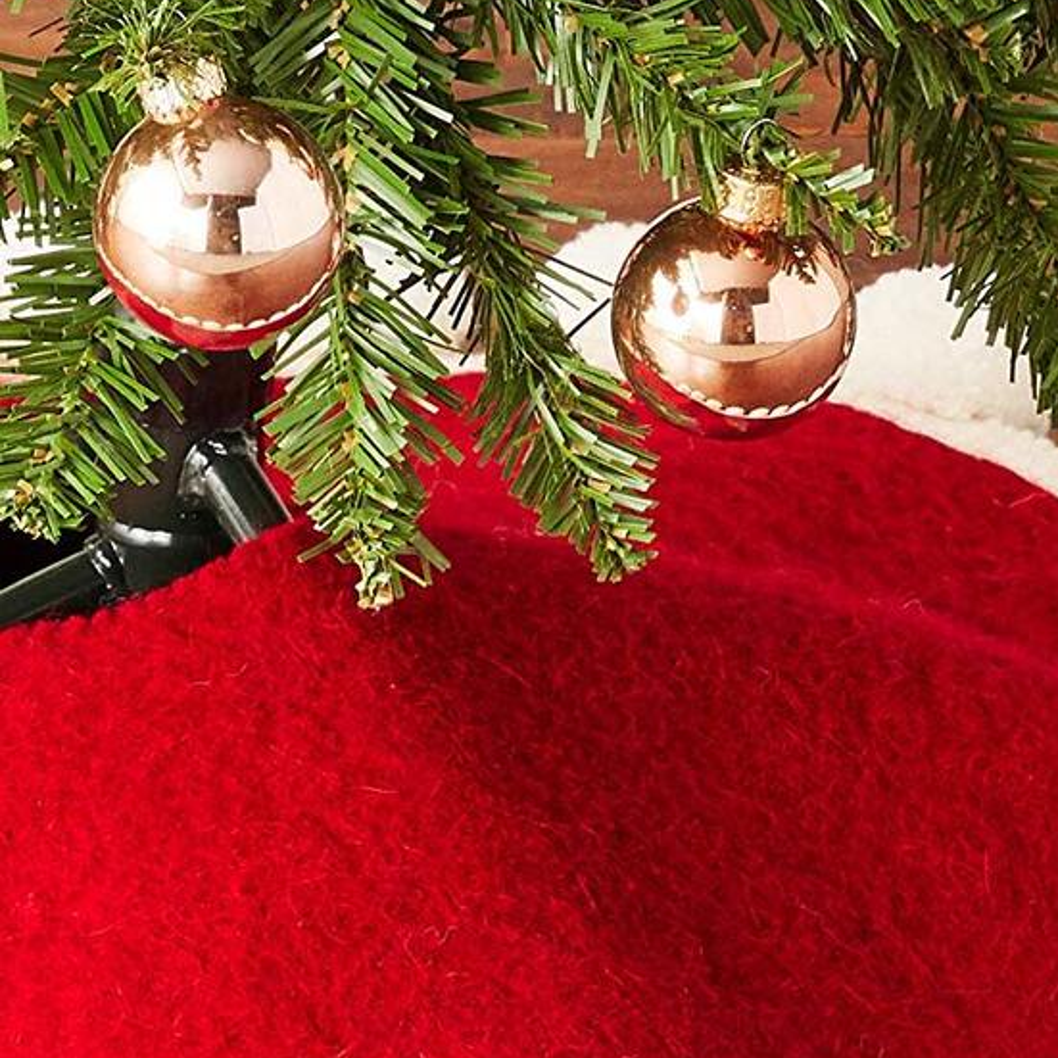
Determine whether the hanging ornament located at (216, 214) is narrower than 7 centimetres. Yes.
